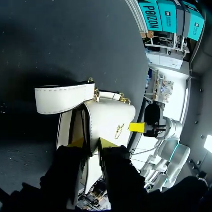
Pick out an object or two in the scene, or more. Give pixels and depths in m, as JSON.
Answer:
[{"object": "wide white strap", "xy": [64, 98], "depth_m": 0.063}]

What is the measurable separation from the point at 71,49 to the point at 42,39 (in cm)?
4.0

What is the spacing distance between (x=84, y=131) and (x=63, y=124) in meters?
0.031

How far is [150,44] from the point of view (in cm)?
278.2

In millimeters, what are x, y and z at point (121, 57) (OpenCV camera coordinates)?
(41, -118, 207)

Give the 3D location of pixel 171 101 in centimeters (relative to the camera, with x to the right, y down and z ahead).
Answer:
(336.6, -22.2, 394.0)

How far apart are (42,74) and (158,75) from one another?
511.9cm

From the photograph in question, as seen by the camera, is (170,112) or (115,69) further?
(170,112)

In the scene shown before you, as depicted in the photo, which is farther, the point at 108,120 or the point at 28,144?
the point at 108,120

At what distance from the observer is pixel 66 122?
0.338 feet

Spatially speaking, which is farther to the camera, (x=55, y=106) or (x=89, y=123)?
(x=89, y=123)

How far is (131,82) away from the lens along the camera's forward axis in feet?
1.034

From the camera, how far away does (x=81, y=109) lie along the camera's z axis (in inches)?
3.85

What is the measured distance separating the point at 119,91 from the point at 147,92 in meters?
4.619

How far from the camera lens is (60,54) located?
83mm

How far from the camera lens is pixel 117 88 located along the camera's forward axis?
0.223 m

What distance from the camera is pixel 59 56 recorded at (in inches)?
3.26

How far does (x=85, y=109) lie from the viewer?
0.095m
